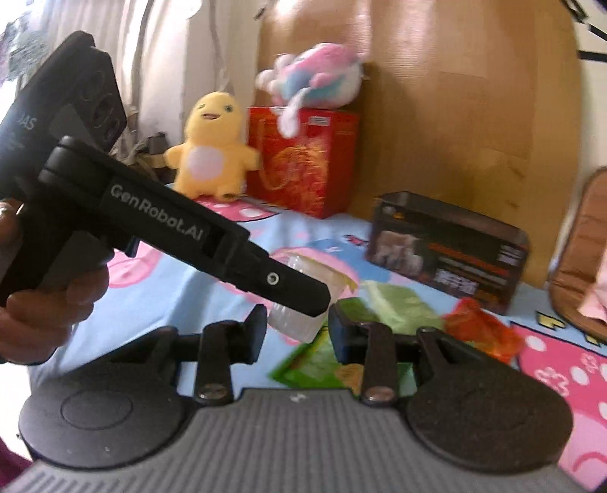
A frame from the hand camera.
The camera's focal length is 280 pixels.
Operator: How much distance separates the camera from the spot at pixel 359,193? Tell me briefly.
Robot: Maybe 56.6cm.
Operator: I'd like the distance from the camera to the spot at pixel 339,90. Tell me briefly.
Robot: Estimated at 43.9cm.
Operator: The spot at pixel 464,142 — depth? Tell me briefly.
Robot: Roughly 39.7cm from the viewpoint.
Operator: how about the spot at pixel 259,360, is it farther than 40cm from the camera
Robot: no
